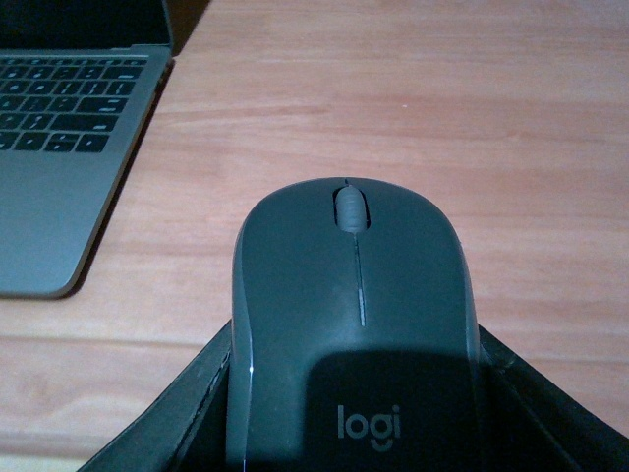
Comparing the spot at pixel (179, 339) and the spot at pixel (606, 141), the more distant object is the spot at pixel (606, 141).
As the crow flies, the mouse located at (354, 333) to the spot at pixel (440, 24) is 36 cm.
The mouse located at (354, 333) sits 7 cm from the camera.
A straight line from the spot at pixel (179, 339) to the spot at pixel (501, 186) would be 20 cm long.
Seen from the camera, the spot at pixel (134, 60) lies at a depth of 29 cm.
From the viewpoint, the spot at pixel (440, 24) is farther than the spot at pixel (569, 451) by approximately 29 cm.
The spot at pixel (501, 186) sits 24 cm from the camera.
From the lens, the spot at pixel (258, 92) is about 29 cm away.
